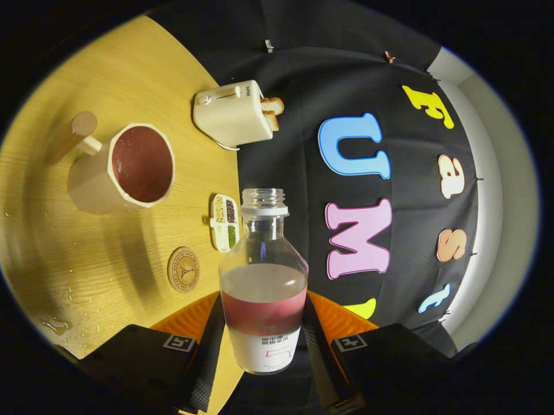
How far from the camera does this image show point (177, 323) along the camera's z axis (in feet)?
0.257

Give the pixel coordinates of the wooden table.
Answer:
(66,242)

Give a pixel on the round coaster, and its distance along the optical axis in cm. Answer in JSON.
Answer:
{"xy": [183, 270], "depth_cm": 26.6}

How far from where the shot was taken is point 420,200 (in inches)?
26.77

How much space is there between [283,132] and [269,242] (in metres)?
0.734

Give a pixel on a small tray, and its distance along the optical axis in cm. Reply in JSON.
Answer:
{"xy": [225, 223], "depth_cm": 43.0}

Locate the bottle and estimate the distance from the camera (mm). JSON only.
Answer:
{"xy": [264, 277], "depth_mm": 101}

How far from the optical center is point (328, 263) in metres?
0.729

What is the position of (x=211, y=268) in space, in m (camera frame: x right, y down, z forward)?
(-0.135, 0.146, 0.357)

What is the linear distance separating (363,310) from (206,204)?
88.1 centimetres

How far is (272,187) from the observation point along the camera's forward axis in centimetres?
74.3

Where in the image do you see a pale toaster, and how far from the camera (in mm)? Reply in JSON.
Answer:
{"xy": [233, 113], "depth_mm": 362}

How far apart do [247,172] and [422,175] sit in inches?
31.36

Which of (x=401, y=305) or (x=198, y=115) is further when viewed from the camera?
(x=401, y=305)

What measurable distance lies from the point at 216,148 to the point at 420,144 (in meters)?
0.904

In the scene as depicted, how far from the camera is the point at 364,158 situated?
705mm

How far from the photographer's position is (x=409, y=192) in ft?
2.248

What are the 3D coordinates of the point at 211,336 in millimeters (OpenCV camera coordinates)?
(-33, 77, 72)

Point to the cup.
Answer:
(121, 168)

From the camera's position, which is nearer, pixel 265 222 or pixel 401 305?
pixel 265 222

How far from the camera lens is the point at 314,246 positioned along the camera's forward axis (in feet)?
2.401

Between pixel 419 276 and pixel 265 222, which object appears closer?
pixel 265 222

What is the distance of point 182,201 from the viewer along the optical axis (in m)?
0.320
